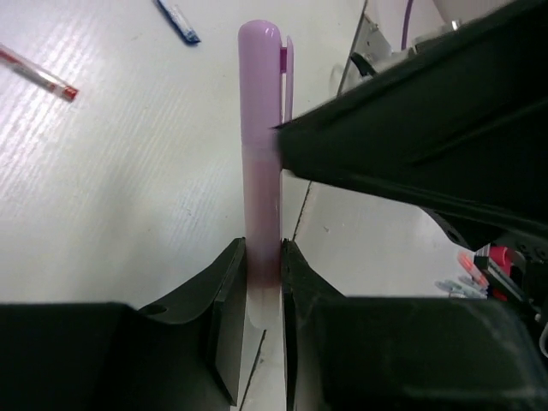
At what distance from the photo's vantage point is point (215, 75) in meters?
0.33

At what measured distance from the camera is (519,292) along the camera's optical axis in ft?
2.65

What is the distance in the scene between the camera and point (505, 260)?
77.9 cm

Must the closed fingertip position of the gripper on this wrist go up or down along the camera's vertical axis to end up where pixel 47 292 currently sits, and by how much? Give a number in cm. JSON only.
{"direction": "down", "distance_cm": 4.1}

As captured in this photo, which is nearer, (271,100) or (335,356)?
(335,356)

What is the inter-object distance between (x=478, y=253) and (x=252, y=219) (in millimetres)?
754

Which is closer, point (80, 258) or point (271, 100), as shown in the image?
point (271, 100)

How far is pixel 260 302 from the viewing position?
0.444ft

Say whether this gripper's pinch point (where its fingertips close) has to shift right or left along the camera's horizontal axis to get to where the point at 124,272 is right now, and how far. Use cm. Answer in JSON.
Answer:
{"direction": "left", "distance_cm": 11.3}

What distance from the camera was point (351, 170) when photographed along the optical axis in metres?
0.09

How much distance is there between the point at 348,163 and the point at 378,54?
1.589ft

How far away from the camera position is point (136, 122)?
0.27 metres

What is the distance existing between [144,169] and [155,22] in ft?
0.42

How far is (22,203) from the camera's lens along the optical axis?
223 mm

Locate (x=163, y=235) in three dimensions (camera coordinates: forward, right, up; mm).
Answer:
(285, -96, -25)

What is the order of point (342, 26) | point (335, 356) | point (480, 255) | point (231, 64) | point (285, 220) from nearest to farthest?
point (335, 356) < point (231, 64) < point (285, 220) < point (342, 26) < point (480, 255)

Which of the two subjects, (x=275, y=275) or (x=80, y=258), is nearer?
(x=275, y=275)

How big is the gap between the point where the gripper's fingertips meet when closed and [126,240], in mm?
162

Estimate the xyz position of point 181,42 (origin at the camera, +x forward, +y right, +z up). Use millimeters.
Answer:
(303, -87, 149)

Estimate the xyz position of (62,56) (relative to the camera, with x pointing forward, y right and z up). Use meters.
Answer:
(0.241, -0.156, 0.109)

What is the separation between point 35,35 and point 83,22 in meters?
0.04

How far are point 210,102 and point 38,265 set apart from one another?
19.5 centimetres

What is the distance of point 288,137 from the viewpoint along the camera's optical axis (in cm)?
8.6

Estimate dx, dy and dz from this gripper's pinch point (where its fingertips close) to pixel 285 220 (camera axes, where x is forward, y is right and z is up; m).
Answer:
(0.227, 0.016, 0.002)

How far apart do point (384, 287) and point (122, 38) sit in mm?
443

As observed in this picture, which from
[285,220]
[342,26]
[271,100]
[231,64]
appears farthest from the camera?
[342,26]

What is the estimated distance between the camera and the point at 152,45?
286mm
